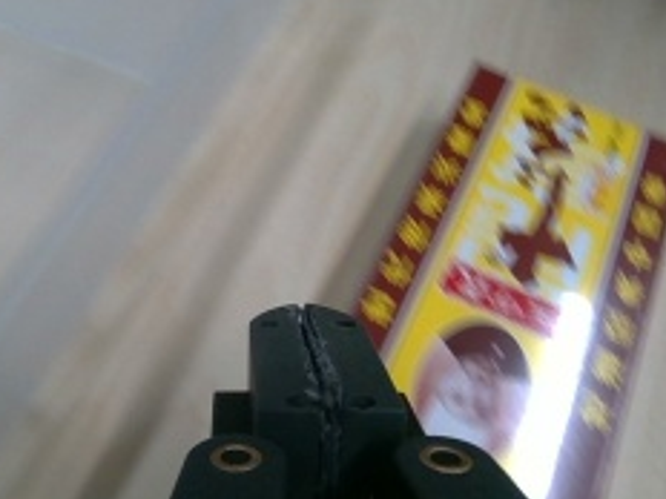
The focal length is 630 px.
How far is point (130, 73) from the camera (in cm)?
19.1
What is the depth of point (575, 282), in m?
0.14
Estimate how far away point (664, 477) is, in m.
0.14
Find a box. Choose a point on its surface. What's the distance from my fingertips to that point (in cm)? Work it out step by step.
Where the fingertips would meet: at (300, 360), depth ≈ 11.4 cm
Box: at (503, 311), depth ≈ 13.3 cm
Forward = object depth - fingertip depth = 13.3 - 11.4 = 1.9 cm
Right of the fingertips ≈ 4.5 cm
Down from the fingertips ≈ -0.9 cm
Straight-line distance = √(forward² + right² + down²) = √(1.9² + 4.5² + (-0.9)²) = 5.0 cm
